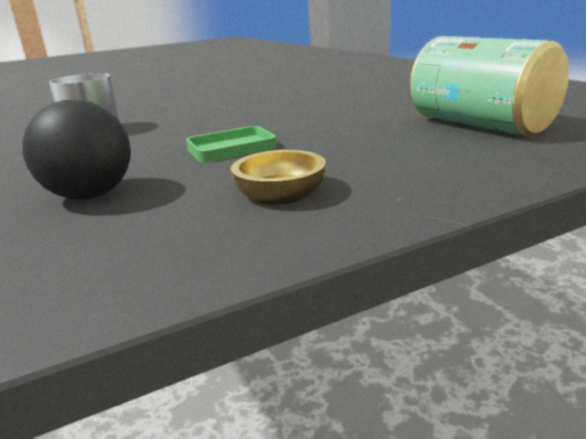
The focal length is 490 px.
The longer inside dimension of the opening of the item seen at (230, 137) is 6.5 centimeters.
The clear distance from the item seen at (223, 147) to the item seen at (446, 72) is 13.5 centimeters.
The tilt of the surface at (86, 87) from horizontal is 90°.
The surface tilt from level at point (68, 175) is 77°.
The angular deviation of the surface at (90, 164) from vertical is 2°.
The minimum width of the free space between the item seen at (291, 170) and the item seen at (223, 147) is 6.2 centimeters.
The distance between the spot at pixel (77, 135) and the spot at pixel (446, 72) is 29.5 centimeters.
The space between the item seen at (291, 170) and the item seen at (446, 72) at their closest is 15.6 centimeters.
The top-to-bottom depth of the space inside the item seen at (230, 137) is 0.8 centimeters.
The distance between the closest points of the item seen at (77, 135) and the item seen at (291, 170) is 7.2 centimeters.
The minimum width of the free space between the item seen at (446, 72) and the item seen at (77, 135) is 25.5 centimeters.
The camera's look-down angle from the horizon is 25°.
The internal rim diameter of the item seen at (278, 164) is 5.2 centimeters.
